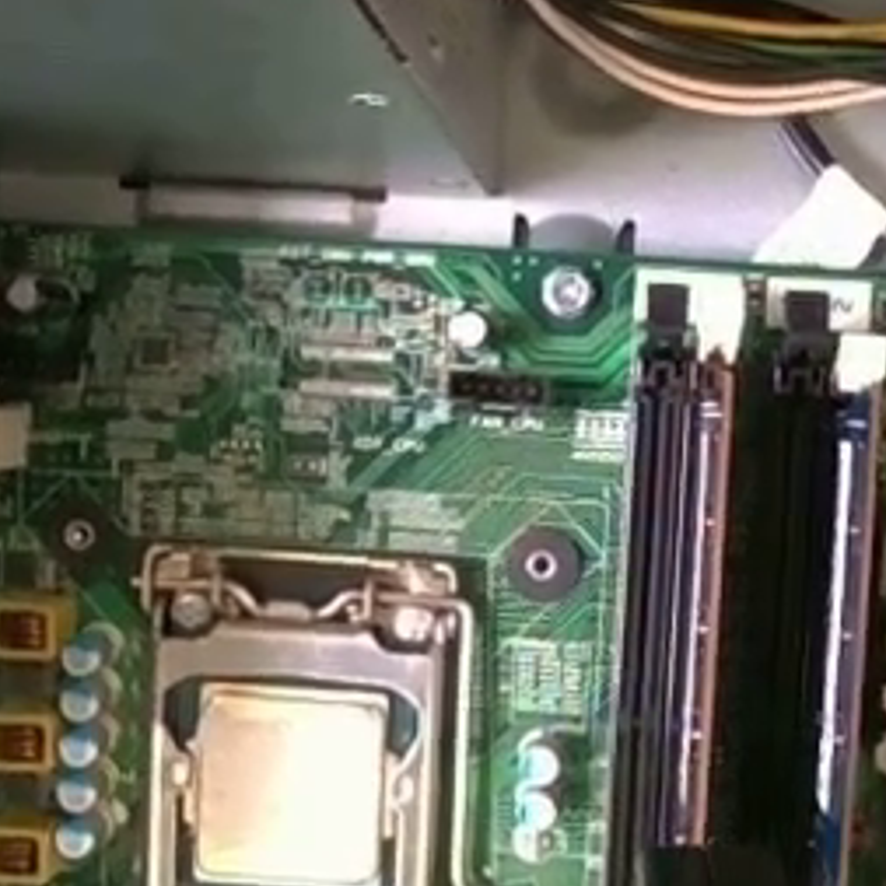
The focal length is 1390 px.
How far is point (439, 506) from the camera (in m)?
0.22
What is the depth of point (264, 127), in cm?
17.5
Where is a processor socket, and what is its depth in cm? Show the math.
Location: (309, 670)
Endpoints: (153, 753), (447, 768)
Span in pixels = sqrt((447 - 153)^2 + (768 - 753)^2) = 294 px
Real span: about 4.7 cm
Distance from the camera = focal length * real span / span in pixels = 1390 * 4.7 / 294 = 22.2 cm
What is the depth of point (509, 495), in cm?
22.2
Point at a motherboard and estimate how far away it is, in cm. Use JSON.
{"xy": [61, 660], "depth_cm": 22.3}
